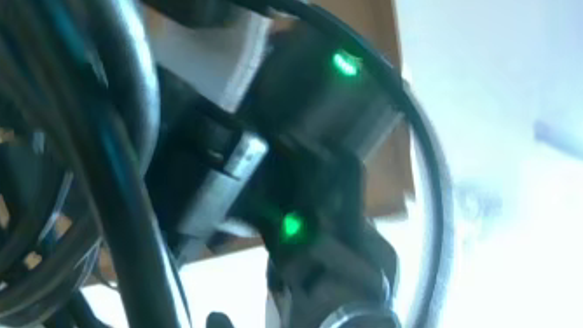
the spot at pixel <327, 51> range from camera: 0.277 m
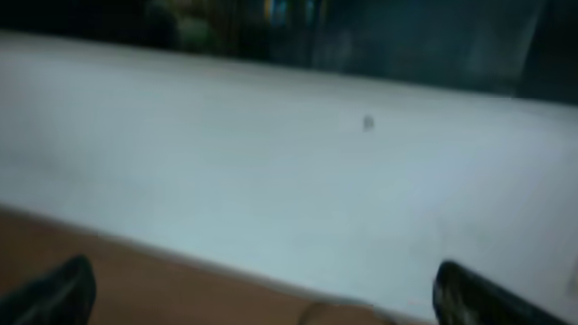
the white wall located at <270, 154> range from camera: 0.600 m
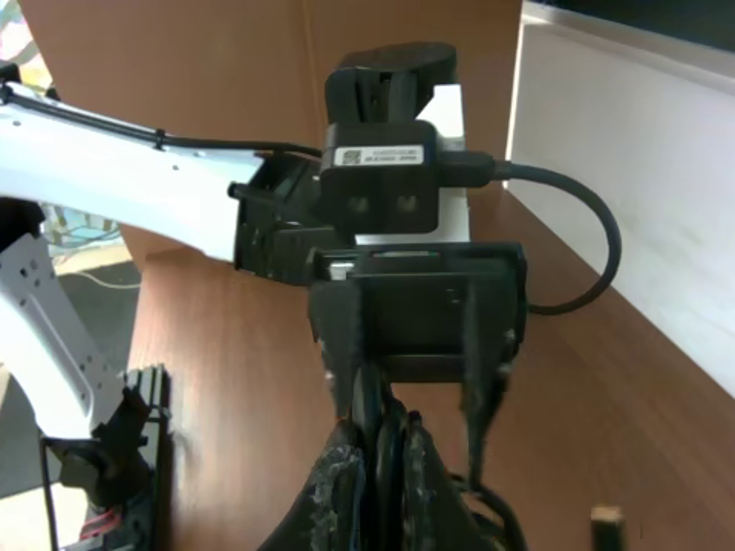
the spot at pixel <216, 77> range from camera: 0.853 m
